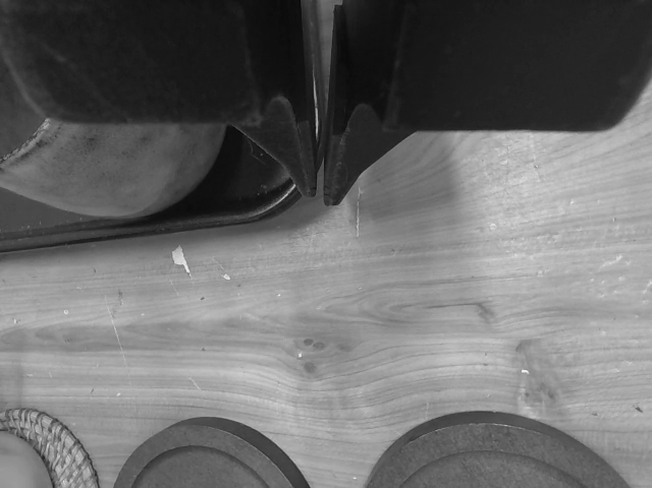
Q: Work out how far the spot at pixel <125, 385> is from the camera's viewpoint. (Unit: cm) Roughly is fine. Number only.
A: 21
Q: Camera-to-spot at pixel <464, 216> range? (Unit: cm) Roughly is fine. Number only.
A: 16
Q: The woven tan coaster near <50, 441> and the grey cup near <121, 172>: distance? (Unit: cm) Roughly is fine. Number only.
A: 17
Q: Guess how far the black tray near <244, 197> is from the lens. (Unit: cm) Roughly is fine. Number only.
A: 19
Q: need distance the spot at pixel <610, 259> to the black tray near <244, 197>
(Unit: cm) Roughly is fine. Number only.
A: 15
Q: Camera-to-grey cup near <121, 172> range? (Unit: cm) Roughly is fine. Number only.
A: 14
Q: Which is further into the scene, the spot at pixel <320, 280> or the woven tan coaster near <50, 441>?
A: woven tan coaster near <50, 441>
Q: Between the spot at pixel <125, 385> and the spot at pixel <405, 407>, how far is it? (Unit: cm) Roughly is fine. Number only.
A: 14
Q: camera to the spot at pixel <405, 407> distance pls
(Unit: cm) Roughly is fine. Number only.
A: 16
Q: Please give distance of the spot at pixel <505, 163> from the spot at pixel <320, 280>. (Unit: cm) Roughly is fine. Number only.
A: 9
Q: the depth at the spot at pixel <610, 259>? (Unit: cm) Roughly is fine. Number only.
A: 15
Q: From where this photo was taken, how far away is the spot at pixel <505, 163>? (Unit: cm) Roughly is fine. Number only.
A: 16
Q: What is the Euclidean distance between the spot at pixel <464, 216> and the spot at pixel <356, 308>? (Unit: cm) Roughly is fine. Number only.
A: 6
